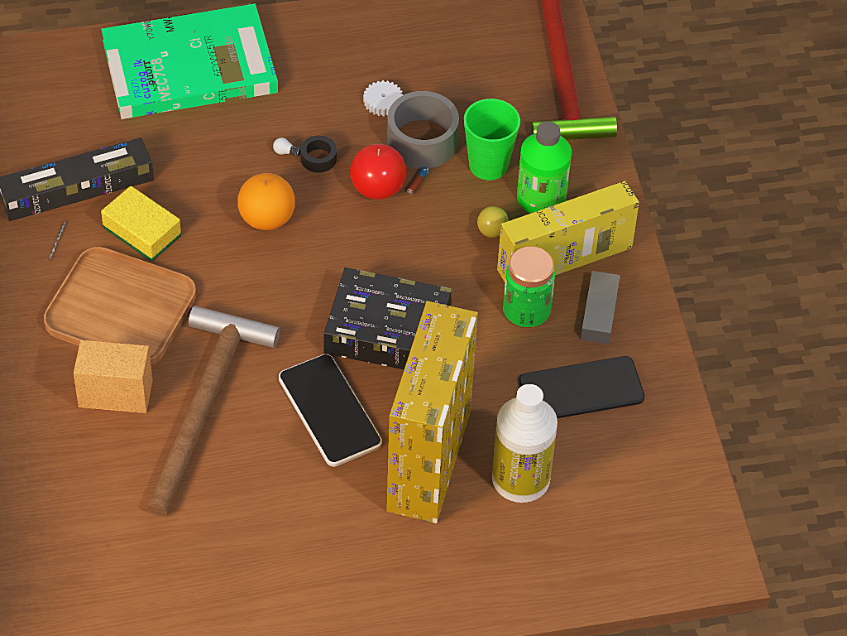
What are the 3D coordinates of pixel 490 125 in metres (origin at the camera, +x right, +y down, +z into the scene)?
(0.086, -0.250, 3.192)

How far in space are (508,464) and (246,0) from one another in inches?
70.11

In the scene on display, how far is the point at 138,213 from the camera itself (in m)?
3.105

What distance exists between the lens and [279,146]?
10.494ft

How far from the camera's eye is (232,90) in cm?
325.3

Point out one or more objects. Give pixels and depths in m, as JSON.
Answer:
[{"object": "bulb", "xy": [285, 147], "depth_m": 3.200}, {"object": "ball", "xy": [491, 221], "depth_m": 3.112}]

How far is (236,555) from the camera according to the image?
9.359ft

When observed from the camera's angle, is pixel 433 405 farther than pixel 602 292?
No

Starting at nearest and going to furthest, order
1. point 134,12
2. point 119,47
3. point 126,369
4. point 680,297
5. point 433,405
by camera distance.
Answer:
point 433,405, point 126,369, point 119,47, point 680,297, point 134,12

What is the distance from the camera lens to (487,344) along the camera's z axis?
9.981 feet

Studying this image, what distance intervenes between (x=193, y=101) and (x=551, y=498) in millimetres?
758

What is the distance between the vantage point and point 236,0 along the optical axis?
14.489ft

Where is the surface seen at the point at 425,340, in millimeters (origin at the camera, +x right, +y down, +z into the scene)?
(2, 26, 2793)

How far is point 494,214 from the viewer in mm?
3114

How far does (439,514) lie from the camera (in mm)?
2893

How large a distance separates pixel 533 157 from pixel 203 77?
47.8 cm

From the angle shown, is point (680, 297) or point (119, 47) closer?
point (119, 47)

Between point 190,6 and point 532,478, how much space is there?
5.887 ft
